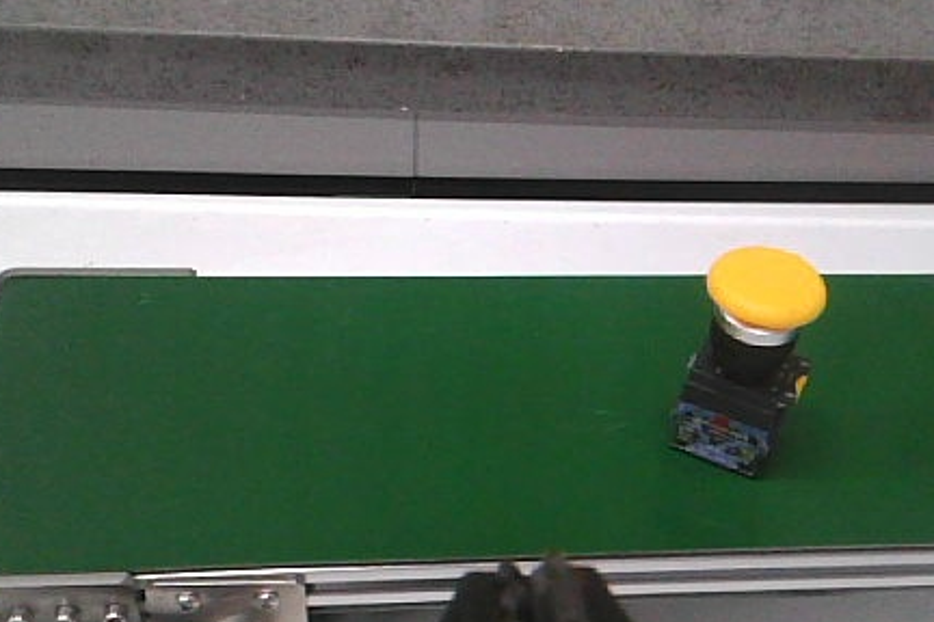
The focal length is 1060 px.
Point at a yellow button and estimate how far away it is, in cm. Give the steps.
Pixel: (768, 290)
Edges: (708, 288), (824, 288)
Size in the image = 824 - 708 = 116 px
Actual size ≈ 3.7 cm
Distance from the camera = focal length × actual size / size in the image = 1060 × 3.7 / 116 = 33.8 cm
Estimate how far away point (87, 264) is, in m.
0.54
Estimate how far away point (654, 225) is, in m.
0.60
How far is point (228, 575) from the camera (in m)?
0.33
